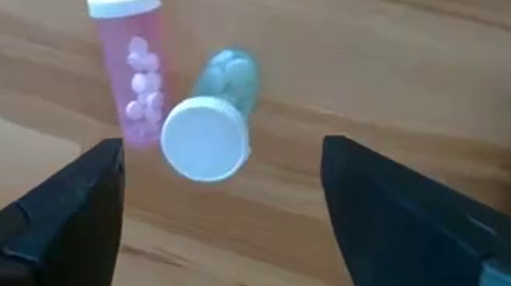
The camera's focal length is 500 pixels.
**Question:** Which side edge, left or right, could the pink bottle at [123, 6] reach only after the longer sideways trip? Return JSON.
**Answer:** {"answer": "right"}

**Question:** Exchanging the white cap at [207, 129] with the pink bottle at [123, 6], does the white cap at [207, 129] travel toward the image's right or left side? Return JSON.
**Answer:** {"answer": "left"}

